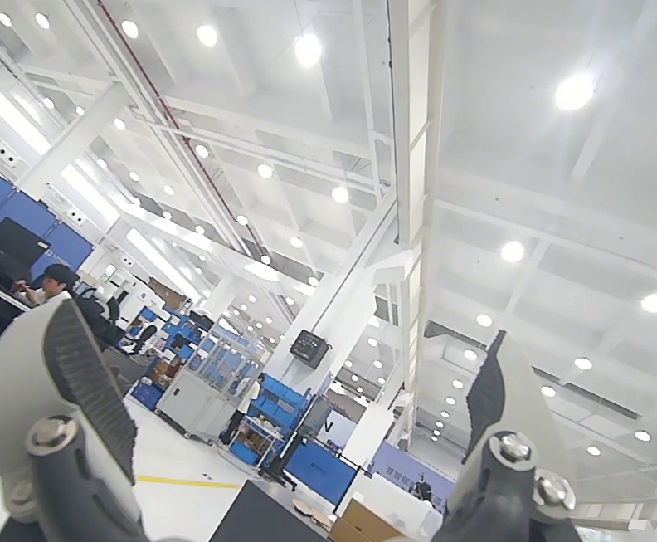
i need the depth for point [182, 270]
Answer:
287.8 in.
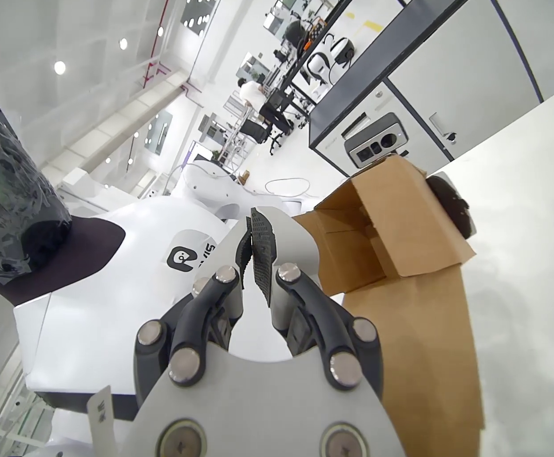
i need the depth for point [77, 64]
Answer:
135.4 in.
